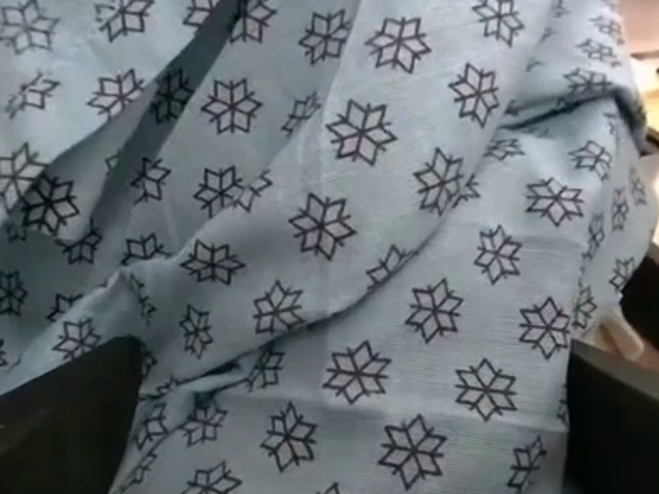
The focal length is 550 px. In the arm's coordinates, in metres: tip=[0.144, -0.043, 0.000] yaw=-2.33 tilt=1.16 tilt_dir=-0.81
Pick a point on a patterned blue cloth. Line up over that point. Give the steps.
Patterned blue cloth: at (317, 226)
Going straight down, the gripper lands at: (352, 371)
Error right in the picture ≈ -0.010 m
Error up in the picture ≈ 0.009 m
Picture right, in the arm's axes = (cos(yaw), sin(yaw)) = (cos(-2.33), sin(-2.33)) = (-0.688, -0.725)
Picture up, in the arm's axes = (-sin(yaw), cos(yaw)) = (0.725, -0.688)
Move = error right × picture right + error up × picture up = -0.010 × (-0.688, -0.725) + 0.009 × (0.725, -0.688) = (0.013, 0.001) m
Goal = tip + move = (0.144, -0.043) + (0.013, 0.001) = (0.157, -0.042) m
Distance to move = √(0.013² + 0.001²) = 0.013 m
Lined up to begin with (within 0.02 m)? 0.013 < 0.02, so yes
